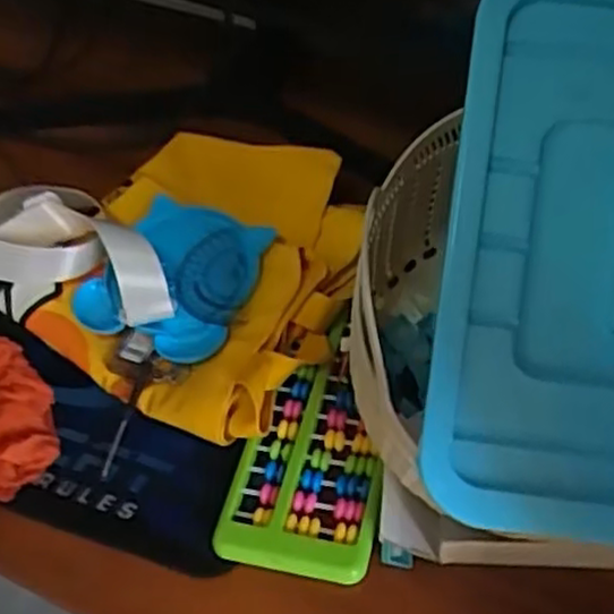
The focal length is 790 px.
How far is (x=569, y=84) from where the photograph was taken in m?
0.303

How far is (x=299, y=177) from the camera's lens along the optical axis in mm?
624

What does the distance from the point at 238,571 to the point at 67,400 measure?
0.182 meters

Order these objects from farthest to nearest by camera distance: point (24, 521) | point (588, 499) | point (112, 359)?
point (112, 359), point (24, 521), point (588, 499)

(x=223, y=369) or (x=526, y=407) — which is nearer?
(x=526, y=407)

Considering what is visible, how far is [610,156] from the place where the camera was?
0.991 feet

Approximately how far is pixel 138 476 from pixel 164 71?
16.65 inches

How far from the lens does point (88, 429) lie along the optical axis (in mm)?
541

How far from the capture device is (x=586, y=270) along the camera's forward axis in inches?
12.01

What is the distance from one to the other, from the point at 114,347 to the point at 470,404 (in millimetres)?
321

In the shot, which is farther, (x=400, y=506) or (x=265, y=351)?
(x=265, y=351)

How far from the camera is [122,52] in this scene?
2.641ft

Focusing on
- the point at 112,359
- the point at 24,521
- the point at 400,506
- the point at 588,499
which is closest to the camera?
the point at 588,499

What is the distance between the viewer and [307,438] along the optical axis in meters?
0.503

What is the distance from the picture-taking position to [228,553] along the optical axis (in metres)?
0.458

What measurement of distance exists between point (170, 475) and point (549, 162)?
314 millimetres

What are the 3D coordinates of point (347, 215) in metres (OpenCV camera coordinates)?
(0.029, -0.064, 0.571)

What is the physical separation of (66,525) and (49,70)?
0.492 m

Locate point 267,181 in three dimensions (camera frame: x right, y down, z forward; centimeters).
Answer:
(-3.0, -9.8, 64.7)

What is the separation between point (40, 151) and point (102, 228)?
23.2cm

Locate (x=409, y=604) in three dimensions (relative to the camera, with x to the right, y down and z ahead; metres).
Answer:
(0.058, 0.169, 0.436)

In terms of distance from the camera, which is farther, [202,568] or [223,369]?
[223,369]

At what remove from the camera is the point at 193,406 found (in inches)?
20.16
